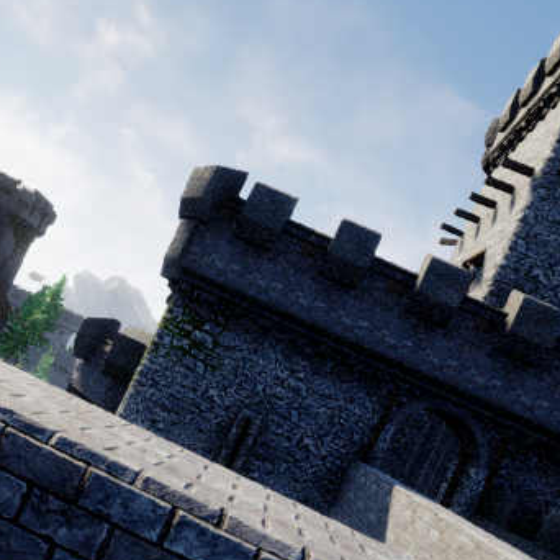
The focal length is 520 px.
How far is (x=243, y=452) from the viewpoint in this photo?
16157mm

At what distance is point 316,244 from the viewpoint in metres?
17.5

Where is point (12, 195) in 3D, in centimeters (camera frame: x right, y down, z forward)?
(-3113, -944, 6083)

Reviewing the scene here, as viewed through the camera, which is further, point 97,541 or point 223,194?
point 223,194

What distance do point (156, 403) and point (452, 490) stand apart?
404 inches

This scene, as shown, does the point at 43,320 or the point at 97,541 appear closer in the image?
the point at 97,541

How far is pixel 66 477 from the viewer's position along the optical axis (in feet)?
4.81

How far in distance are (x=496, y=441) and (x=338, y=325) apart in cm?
626

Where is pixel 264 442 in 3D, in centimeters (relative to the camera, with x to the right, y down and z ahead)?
(-52, 535, 1647)

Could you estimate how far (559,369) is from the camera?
55.1 ft

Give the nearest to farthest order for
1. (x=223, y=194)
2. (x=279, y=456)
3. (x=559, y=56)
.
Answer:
(x=279, y=456) < (x=223, y=194) < (x=559, y=56)

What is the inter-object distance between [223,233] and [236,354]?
400 cm

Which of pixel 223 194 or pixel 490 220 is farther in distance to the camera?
pixel 490 220

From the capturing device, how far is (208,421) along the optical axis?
16.6m

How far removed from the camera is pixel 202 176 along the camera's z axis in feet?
58.9

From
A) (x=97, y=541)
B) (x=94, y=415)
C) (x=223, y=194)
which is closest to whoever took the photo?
(x=97, y=541)

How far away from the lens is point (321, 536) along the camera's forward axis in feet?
6.03

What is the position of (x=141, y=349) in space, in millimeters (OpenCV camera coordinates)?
(-5563, 2834, 20388)

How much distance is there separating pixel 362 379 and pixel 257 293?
4.40 metres

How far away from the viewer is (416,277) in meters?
17.4

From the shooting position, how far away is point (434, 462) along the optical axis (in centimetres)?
2279

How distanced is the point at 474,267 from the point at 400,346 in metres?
11.3

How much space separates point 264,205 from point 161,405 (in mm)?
7282
